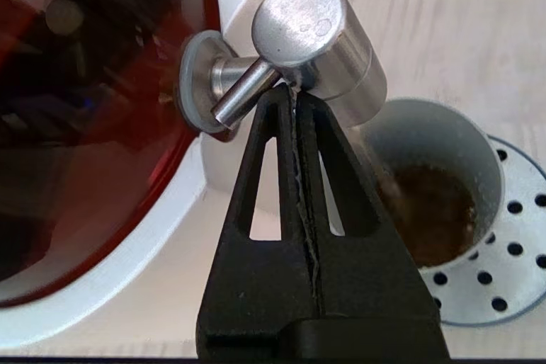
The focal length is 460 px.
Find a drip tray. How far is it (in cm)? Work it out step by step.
Position in the image: (490, 286)
Edges: (462, 325), (543, 171)
Apparent size = √((543 - 462)² + (325 - 171)²) = 174 px
Physical size ≈ 10.0 cm
Depth = focal length × physical size / apparent size = 460 × 10.0 / 174 = 26.4 cm
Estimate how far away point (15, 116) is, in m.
0.12
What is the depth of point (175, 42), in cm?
14.9
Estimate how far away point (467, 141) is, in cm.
20.7
